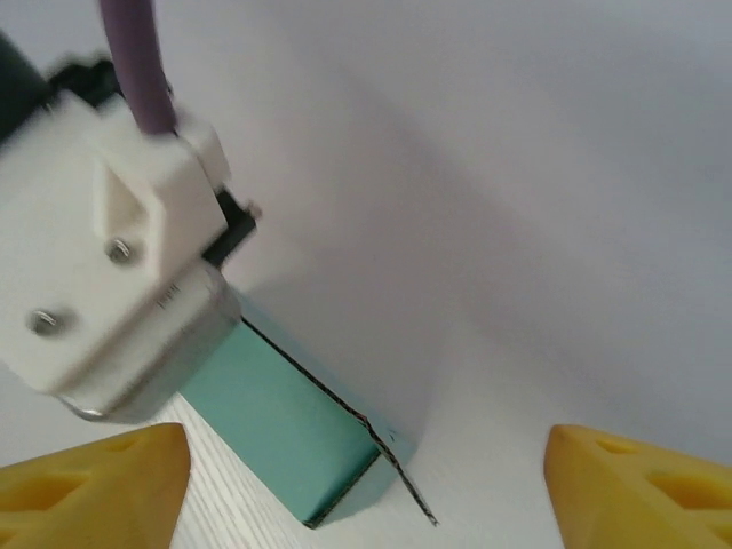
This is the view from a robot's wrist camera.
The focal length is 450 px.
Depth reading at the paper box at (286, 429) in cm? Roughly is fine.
Somewhere near 16 cm.

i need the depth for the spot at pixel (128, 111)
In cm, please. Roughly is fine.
Maybe 10 cm.

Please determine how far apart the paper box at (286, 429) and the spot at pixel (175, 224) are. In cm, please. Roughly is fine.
They're about 9 cm apart.

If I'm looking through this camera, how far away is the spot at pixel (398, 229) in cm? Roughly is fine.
29 cm, roughly.

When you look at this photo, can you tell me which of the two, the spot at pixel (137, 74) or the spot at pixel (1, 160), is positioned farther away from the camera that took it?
The spot at pixel (1, 160) is the farther one.

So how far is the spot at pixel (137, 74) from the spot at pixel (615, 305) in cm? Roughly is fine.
They're about 26 cm apart.

